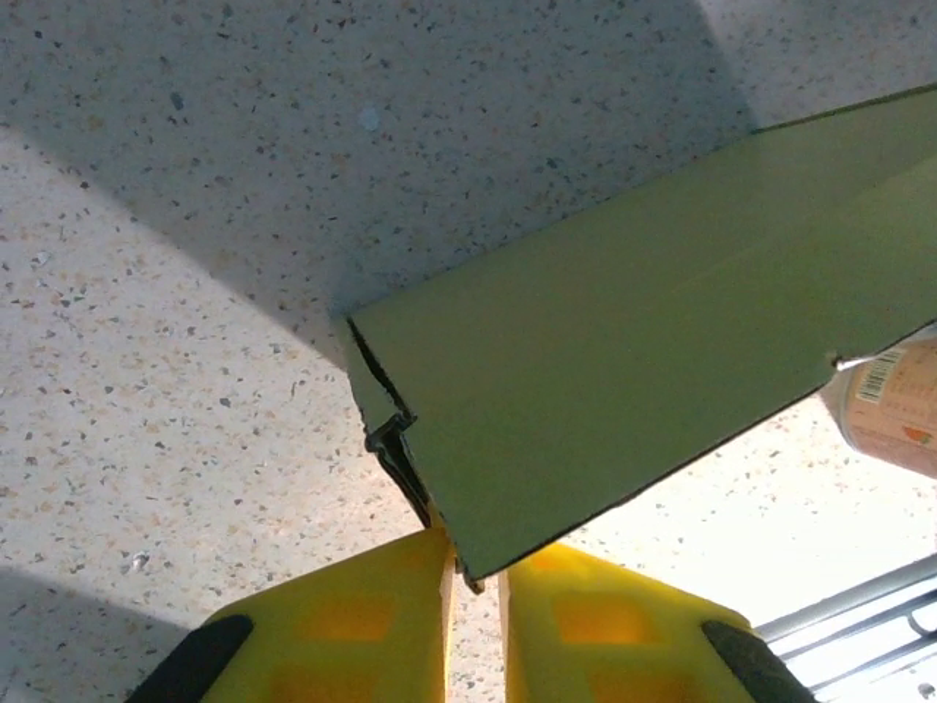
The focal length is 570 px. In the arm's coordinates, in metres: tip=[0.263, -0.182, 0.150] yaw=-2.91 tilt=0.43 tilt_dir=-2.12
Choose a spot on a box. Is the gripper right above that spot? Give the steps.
Box: at (545, 380)
Spot straight below the gripper: (370, 379)
Offset right in the picture ≈ 0.014 m
Offset up in the picture ≈ 0.029 m
Picture right, in the arm's axes = (cos(yaw), sin(yaw)) = (cos(-2.91), sin(-2.91)) = (-0.973, -0.230)
Picture up, in the arm's axes = (-sin(yaw), cos(yaw)) = (0.230, -0.973)
Move = offset right * picture right + offset up * picture up = 0.014 * (-0.973, -0.230) + 0.029 * (0.230, -0.973) = (-0.007, -0.031) m
Goal = tip + move = (0.263, -0.182) + (-0.007, -0.031) = (0.256, -0.213) m
Length of the move = sqrt((-0.007)^2 + (-0.031)^2) = 0.032 m
Lined up (within 0.02 m)? 0.032 >= 0.02, so no
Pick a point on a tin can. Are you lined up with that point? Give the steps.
Tin can: at (886, 413)
Spot straight below the gripper: (370, 379)
Offset right in the picture ≈ 0.238 m
Offset up in the picture ≈ -0.027 m
Picture right, in the arm's axes = (cos(yaw), sin(yaw)) = (cos(-2.91), sin(-2.91)) = (-0.973, -0.230)
Picture up, in the arm's axes = (-sin(yaw), cos(yaw)) = (0.230, -0.973)
Move = offset right * picture right + offset up * picture up = 0.238 * (-0.973, -0.230) + (-0.027) * (0.230, -0.973) = (-0.238, -0.028) m
Goal = tip + move = (0.263, -0.182) + (-0.238, -0.028) = (0.025, -0.210) m
Length of the move = sqrt((-0.238)^2 + (-0.028)^2) = 0.240 m
Lined up (within 0.02 m)? 0.240 >= 0.02, so no
